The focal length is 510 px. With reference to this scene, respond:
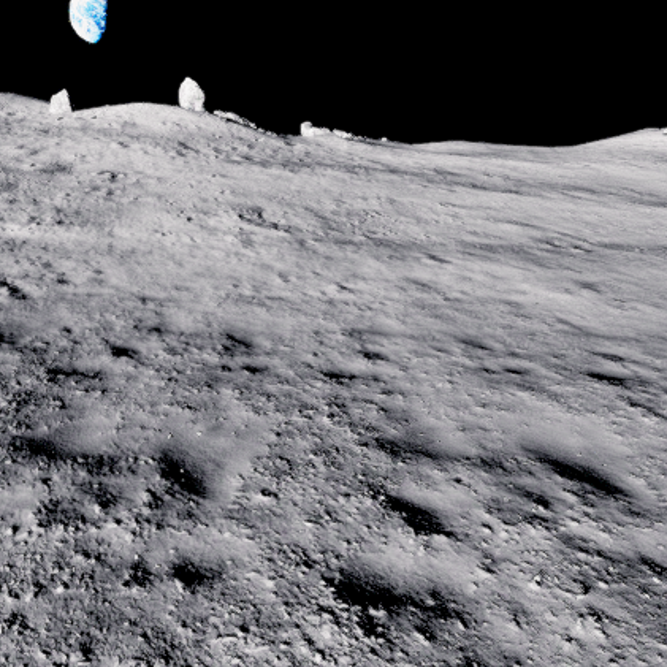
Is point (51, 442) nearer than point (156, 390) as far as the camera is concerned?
Yes

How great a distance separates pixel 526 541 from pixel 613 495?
1288 mm

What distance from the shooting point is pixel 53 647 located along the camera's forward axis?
3.31 m

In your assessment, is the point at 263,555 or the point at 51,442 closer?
the point at 263,555

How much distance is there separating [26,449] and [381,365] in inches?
194

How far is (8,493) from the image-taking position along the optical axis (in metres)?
4.79

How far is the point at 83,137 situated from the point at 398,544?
4342 centimetres

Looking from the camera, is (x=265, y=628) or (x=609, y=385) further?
(x=609, y=385)

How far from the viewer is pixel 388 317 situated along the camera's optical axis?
34.6 feet

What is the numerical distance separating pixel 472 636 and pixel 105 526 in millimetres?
3112

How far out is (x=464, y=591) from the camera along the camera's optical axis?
3833 millimetres

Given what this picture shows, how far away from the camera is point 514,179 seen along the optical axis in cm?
3263

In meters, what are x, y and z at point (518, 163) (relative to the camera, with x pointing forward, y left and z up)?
(41.78, -15.23, 13.94)

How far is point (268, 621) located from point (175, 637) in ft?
2.06

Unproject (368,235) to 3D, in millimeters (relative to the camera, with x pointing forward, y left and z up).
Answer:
(18284, -1252, 3540)

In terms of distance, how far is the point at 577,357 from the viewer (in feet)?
28.4

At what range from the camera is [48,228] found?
17.6m

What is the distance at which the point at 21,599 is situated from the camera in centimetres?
366

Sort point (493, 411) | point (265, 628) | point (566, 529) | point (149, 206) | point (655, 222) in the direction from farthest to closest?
point (655, 222) → point (149, 206) → point (493, 411) → point (566, 529) → point (265, 628)

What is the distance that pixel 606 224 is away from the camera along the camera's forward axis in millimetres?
21777

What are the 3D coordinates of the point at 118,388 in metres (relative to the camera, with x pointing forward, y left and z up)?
(7.02, 2.99, -0.77)

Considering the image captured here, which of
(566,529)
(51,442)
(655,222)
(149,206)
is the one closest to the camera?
(566,529)

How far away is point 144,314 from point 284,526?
7071mm
